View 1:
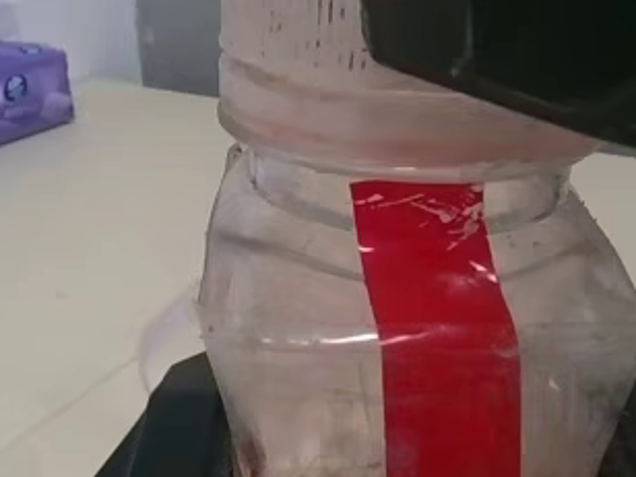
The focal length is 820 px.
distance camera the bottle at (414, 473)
64mm
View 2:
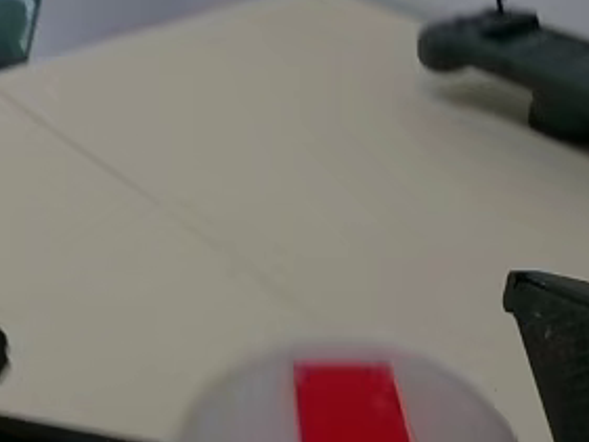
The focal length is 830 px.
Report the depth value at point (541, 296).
103mm
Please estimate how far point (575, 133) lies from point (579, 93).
38mm
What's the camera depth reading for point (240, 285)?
453mm
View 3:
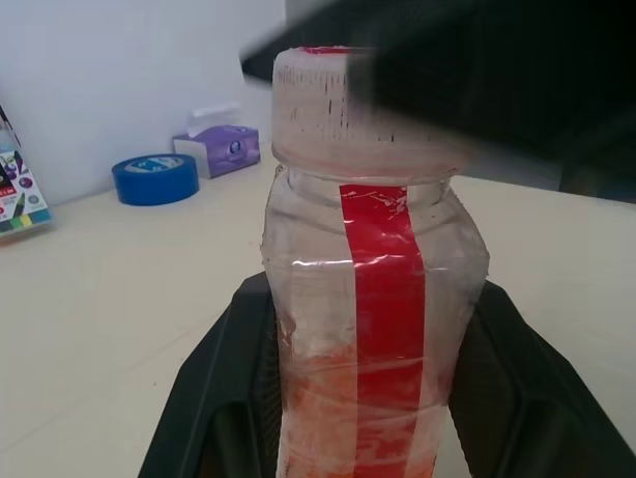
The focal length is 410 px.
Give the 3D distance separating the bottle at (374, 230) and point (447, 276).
13mm
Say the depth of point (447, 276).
63mm
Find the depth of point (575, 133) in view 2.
598mm
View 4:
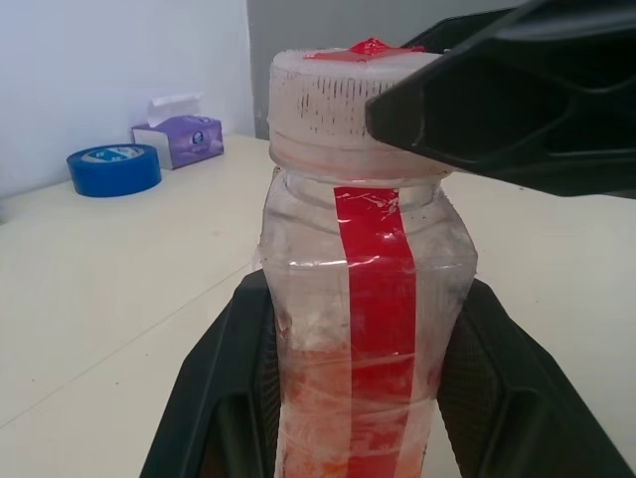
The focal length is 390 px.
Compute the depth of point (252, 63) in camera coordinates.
840mm
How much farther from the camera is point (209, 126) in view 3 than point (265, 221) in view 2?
184mm
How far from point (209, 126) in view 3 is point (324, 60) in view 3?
677mm
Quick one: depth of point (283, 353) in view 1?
64mm
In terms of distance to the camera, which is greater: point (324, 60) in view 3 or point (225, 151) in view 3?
point (225, 151) in view 3
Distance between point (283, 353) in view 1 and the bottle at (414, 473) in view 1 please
14mm
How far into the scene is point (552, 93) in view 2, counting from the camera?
585mm
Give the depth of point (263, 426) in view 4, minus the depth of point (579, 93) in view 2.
-508mm
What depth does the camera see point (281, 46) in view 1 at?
63mm
